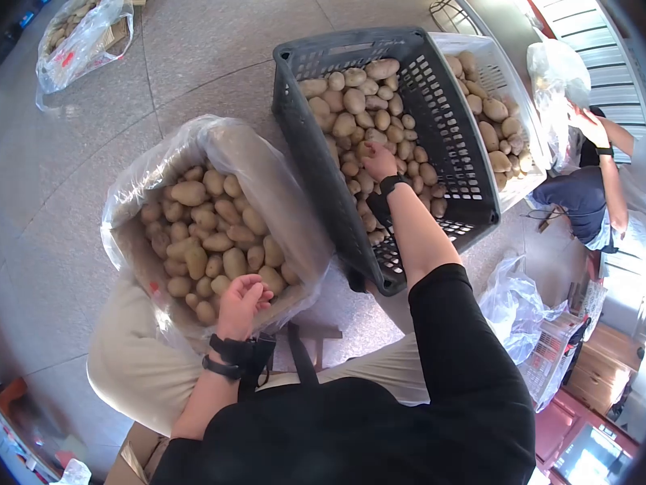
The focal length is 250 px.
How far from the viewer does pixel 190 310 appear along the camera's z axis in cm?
49.8

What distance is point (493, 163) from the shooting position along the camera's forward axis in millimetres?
508

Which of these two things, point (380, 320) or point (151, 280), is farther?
point (380, 320)

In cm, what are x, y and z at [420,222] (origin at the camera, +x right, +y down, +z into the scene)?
(13.9, -2.8, 33.5)

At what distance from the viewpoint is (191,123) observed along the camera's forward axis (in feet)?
1.303

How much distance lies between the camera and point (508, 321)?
0.737m

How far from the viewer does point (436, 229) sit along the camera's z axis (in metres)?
0.317

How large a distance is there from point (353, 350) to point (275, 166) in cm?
61.0

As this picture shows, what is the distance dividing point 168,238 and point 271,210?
262 millimetres

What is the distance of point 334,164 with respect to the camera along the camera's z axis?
357 millimetres

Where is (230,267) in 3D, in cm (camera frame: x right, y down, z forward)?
(-19.9, 5.4, 50.5)

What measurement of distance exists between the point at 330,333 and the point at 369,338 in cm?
15.5

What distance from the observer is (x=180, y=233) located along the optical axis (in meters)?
0.500

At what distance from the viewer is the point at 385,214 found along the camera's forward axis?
428 millimetres

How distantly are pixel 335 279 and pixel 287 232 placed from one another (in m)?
0.276

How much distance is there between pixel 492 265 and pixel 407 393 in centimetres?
74.9

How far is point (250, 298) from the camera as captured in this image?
14.06 inches

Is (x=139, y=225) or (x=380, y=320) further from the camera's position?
(x=380, y=320)

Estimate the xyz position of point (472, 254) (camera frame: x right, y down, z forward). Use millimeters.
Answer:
(549, 40, 795)

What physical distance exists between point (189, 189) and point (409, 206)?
42.5 cm
